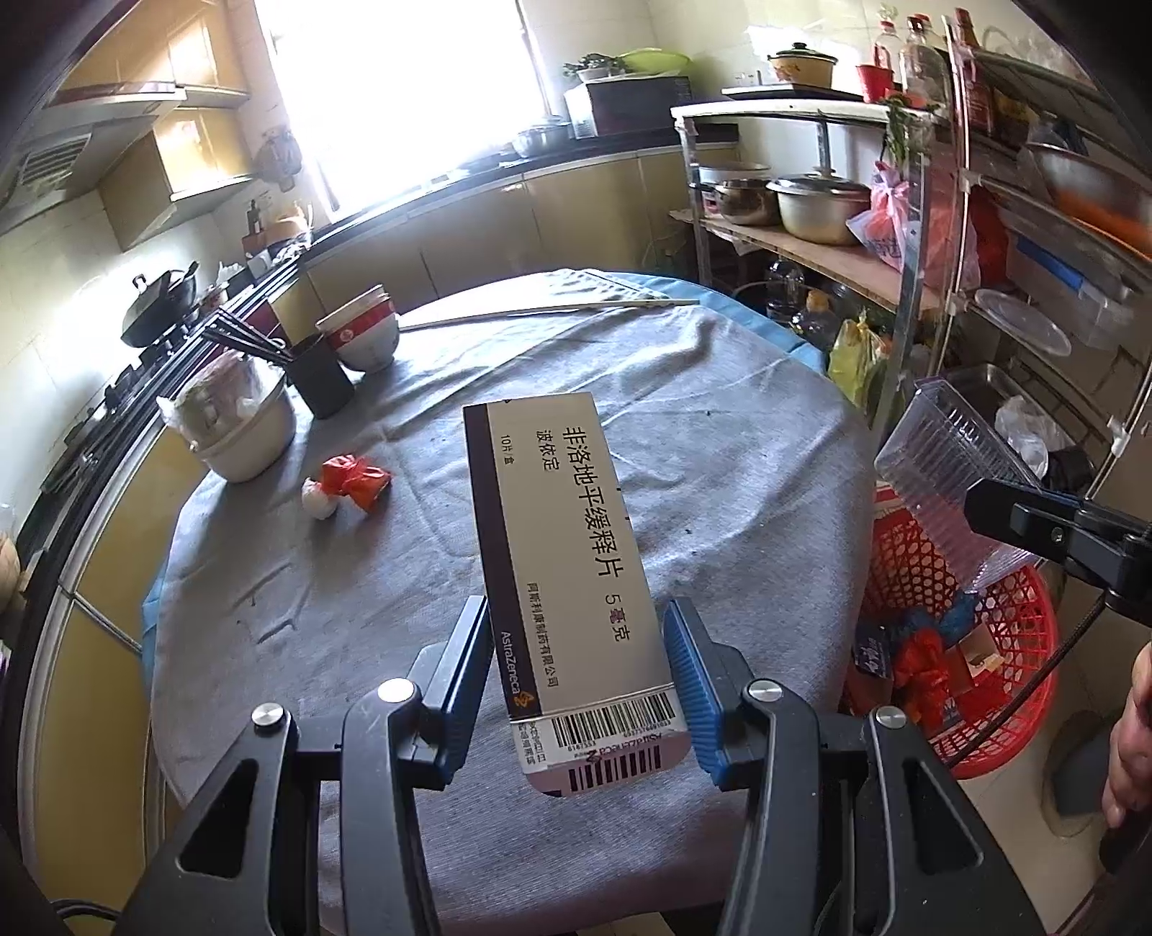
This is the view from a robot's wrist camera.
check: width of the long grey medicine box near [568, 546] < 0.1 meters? yes
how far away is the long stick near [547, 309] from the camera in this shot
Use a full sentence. The estimated depth of the long stick near [547, 309] from the camera is 58 centimeters.
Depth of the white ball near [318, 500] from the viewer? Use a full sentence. The distance between the lens and the white ball near [318, 500] is 37 centimeters.
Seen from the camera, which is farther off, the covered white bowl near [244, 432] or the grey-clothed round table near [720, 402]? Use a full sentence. Out of the covered white bowl near [244, 432] and the grey-clothed round table near [720, 402], the one further from the camera is the covered white bowl.
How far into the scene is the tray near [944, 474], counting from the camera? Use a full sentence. Measured from the camera, the tray near [944, 474] is 11 centimeters away.
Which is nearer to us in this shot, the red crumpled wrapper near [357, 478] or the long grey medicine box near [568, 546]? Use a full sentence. Of the red crumpled wrapper near [357, 478] and the long grey medicine box near [568, 546], the one in front from the camera's view is the long grey medicine box.
